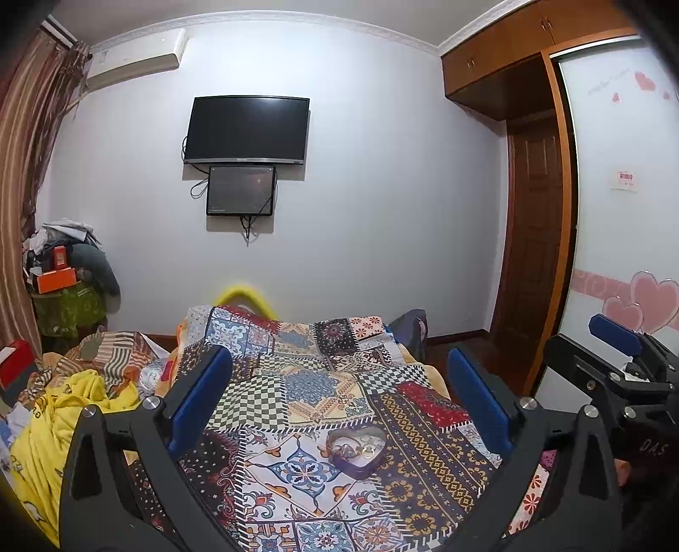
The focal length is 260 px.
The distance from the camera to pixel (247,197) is 138 cm.
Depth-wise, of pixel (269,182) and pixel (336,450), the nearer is pixel (336,450).
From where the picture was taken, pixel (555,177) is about 135 cm away.
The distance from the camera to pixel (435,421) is 43 cm.
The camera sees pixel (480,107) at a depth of 163 cm.
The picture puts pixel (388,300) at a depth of 184 cm.
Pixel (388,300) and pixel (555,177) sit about 163 cm from each other.
